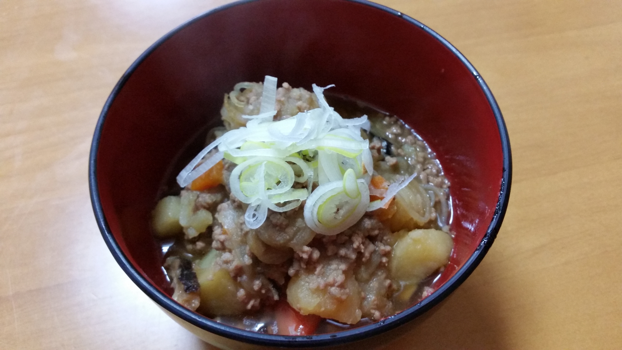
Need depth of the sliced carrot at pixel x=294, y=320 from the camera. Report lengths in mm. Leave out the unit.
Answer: 149
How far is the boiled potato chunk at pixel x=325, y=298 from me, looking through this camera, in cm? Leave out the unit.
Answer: 14.2
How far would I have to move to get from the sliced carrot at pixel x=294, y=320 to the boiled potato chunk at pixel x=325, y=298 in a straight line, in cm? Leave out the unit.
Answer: 1.4
